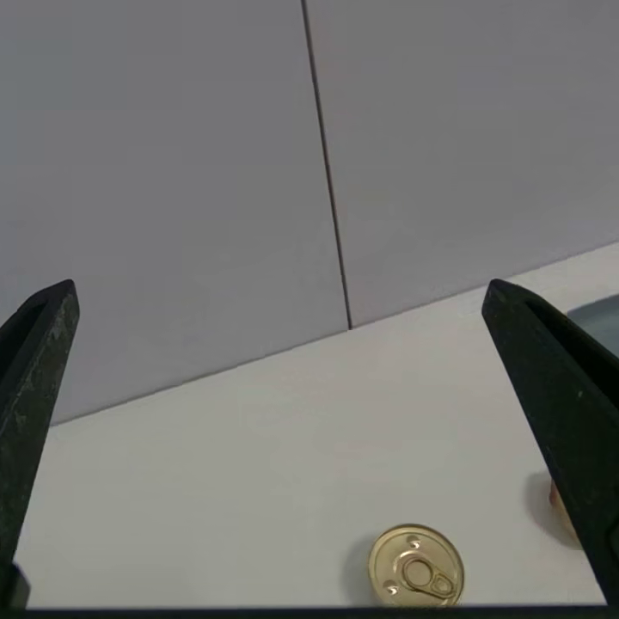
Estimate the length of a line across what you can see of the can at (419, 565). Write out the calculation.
Physical span ≈ 6.5 cm
Edge pixels: (367, 565), (462, 565)
Span in the image = 462 - 367 = 95 px
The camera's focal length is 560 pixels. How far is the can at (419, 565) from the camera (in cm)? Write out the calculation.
Depth = focal length · physical span / span in the image = 560 · 6.5 / 95 = 38.3 cm
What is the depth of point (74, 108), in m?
0.400
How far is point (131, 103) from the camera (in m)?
0.406
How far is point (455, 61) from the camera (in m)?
0.435
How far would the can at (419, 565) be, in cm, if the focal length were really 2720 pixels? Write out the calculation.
Depth = focal length · physical span / span in the image = 2720 · 6.5 / 95 = 186.1 cm
